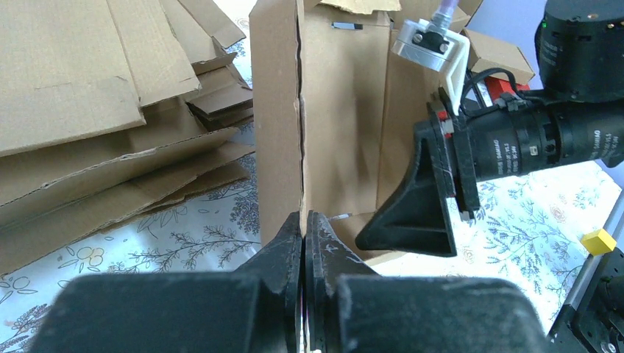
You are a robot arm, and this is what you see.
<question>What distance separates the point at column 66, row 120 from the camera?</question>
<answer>19.8 cm</answer>
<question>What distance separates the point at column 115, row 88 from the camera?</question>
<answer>21.8 cm</answer>
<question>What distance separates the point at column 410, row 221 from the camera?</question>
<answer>23.8 cm</answer>
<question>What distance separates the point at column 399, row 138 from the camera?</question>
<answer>30.3 cm</answer>
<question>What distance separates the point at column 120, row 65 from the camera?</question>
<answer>26.4 cm</answer>
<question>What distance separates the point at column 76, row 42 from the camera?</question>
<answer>26.9 cm</answer>
